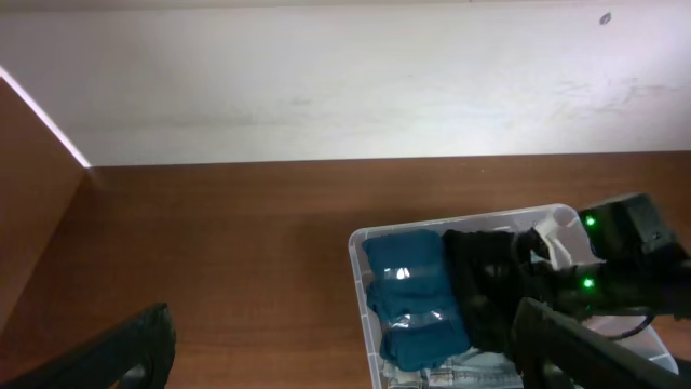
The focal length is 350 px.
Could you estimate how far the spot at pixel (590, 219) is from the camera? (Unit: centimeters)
41.2 centimeters
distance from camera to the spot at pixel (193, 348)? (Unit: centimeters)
58.6 centimeters
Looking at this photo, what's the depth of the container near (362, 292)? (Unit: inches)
20.0 inches
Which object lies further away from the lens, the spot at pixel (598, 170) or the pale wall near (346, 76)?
the spot at pixel (598, 170)
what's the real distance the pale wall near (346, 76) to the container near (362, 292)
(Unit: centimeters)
39.4 centimeters
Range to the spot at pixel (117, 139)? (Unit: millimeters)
766 millimeters
